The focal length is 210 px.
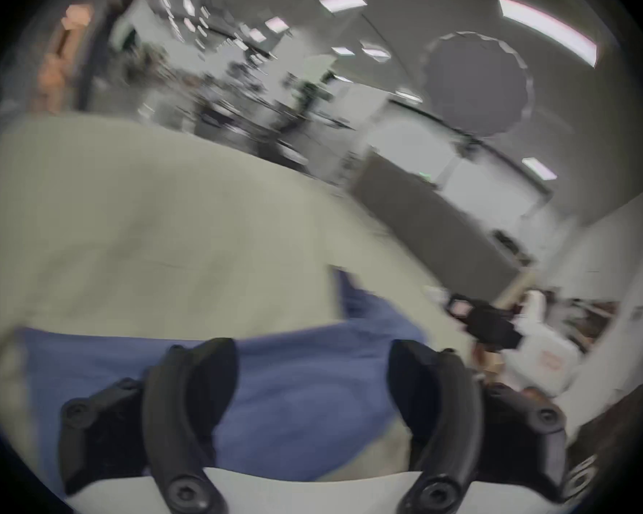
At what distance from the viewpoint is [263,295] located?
1.033ft

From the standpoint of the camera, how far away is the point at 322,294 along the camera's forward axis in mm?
398

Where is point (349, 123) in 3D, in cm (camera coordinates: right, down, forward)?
(44.1, -200.6, 267.0)

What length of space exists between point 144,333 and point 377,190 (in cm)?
128.5

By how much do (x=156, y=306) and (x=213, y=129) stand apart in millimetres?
3967

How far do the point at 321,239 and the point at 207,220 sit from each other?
328 mm

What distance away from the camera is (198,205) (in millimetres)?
390

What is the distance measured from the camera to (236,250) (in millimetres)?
357

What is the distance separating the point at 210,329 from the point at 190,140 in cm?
85.2

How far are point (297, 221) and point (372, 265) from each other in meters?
0.28

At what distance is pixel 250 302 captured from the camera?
11.34 inches

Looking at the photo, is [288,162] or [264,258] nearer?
[264,258]

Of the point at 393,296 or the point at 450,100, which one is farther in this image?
the point at 450,100

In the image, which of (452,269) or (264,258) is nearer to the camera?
(264,258)

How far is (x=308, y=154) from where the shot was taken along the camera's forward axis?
3.39 metres

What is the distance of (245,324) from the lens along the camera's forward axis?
255 mm

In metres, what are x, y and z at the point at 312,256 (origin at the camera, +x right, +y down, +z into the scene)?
(-0.022, 0.000, 0.492)

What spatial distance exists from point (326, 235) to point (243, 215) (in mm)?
271

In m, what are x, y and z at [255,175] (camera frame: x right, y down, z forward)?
(-0.257, -0.316, 0.733)

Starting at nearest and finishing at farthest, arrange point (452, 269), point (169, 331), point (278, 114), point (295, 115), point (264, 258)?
1. point (169, 331)
2. point (264, 258)
3. point (452, 269)
4. point (295, 115)
5. point (278, 114)

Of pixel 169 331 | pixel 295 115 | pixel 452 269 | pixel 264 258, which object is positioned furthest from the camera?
pixel 295 115

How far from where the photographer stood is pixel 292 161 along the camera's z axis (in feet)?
7.82

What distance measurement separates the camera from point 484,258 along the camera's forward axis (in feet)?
2.52
